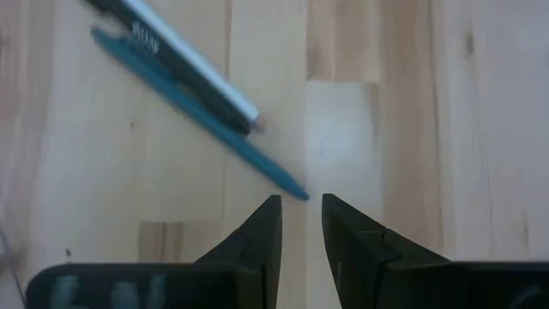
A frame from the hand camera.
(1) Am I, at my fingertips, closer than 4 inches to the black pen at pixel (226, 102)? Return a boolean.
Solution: True
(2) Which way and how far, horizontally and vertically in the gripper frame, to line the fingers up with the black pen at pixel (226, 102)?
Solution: Left: 1.4 inches / up: 1.2 inches
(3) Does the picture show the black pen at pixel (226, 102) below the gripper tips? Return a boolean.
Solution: False
